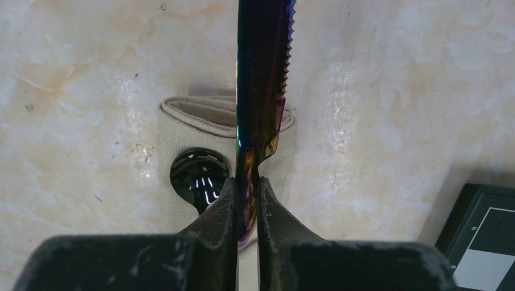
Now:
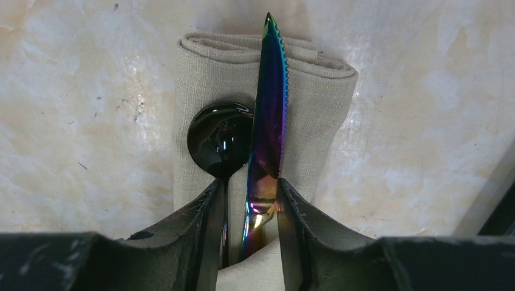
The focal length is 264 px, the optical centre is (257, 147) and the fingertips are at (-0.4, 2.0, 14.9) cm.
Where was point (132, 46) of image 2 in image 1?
[147, 104]
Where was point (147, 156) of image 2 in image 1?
[154, 190]
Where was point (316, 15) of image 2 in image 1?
[289, 83]
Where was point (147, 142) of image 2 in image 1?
[155, 178]
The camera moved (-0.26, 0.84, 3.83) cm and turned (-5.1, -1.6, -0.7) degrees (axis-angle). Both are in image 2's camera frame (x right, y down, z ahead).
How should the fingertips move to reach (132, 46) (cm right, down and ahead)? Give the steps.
In image 1: (147, 104)
Lens distortion: small
With the camera's turn undone = (147, 104) rotated by (5.1, 1.6, 0.7) degrees = (154, 79)
Shift in y = 79 - 46 = 33 px
Pixels from centre = 79 - 147 = -68 px
Depth = (focal length × move down - pixels from centre × move ahead) / shift = (264 × 0.84 - (-68) × 3.83) / 33 = (221.76 - (-260.44)) / 33 = 482.2 / 33 = 14.6 cm
Right of the camera = (x - centre x) × depth / focal length = (132 - 257) × 14.6 / 264 = -6.9 cm
Down from the camera = (y - centre y) × depth / focal length = (46 - 147) × 14.6 / 264 = -5.6 cm
Offset = (right, down, depth) - fingertips = (-6.9, -5.6, 14.6) - (-0.4, 2.0, 14.9) = (-6.5, -7.6, -0.3) cm
Between the fingers? no
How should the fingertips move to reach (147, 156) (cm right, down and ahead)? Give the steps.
In image 1: (154, 190)
Lens distortion: small
With the camera's turn undone = (154, 190) rotated by (5.1, 1.6, 0.7) degrees = (163, 165)
Shift in x = 163 - 147 = 16 px
Pixels from centre = 163 - 257 = -94 px
Depth = (focal length × move right - pixels from centre × move ahead) / shift = (264 × (-0.26) - (-94) × 3.83) / 16 = (-68.64 - (-360.02)) / 16 = 291.38 / 16 = 18.2 cm
Right of the camera = (x - centre x) × depth / focal length = (147 - 257) × 18.2 / 264 = -7.6 cm
Down from the camera = (y - centre y) × depth / focal length = (156 - 147) × 18.2 / 264 = 0.6 cm
Offset = (right, down, depth) - fingertips = (-7.6, 0.6, 18.2) - (-0.4, 2.0, 14.9) = (-7.2, -1.4, 3.3) cm
Between the fingers? no
